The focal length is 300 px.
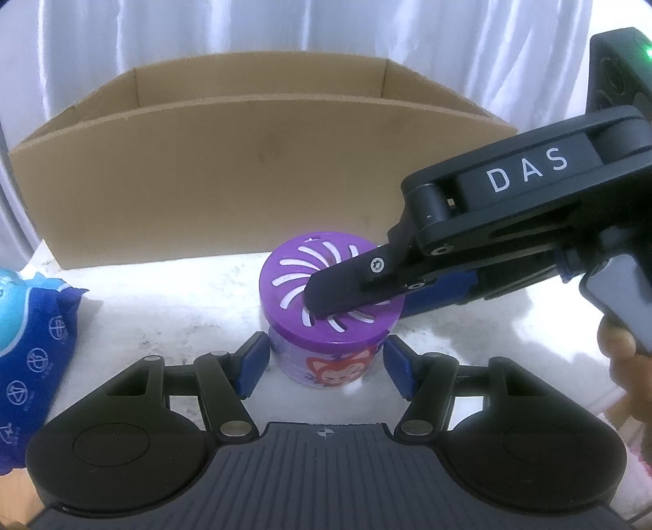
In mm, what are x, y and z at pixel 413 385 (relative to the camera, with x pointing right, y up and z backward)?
(32, -40, -102)

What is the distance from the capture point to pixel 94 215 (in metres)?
0.183

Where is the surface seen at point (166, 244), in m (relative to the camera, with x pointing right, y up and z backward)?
(-0.126, 0.024, -0.218)

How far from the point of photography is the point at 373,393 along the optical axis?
0.163 metres

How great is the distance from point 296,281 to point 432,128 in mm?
132

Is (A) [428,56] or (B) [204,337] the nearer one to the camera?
(B) [204,337]

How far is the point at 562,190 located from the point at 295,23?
0.535m

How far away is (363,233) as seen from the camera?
9.38 inches

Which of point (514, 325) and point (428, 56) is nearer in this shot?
point (514, 325)

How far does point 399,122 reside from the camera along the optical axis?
0.169 meters

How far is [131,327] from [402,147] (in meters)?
0.216

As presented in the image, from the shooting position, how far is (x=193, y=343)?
0.569 feet

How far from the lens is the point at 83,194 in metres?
0.168

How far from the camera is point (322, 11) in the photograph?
37.6 cm

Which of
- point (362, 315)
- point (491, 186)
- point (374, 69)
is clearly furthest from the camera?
point (374, 69)

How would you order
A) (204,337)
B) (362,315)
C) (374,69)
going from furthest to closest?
1. (374,69)
2. (204,337)
3. (362,315)

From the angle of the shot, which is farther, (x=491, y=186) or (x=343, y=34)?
(x=343, y=34)

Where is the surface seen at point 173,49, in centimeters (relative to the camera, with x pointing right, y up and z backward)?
(-27.7, 40.7, -38.9)

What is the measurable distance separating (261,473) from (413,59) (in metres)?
0.617

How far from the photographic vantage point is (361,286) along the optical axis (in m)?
0.108

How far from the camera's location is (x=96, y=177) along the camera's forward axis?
6.39 inches

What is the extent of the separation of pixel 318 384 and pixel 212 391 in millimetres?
85

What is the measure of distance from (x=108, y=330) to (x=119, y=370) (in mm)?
34
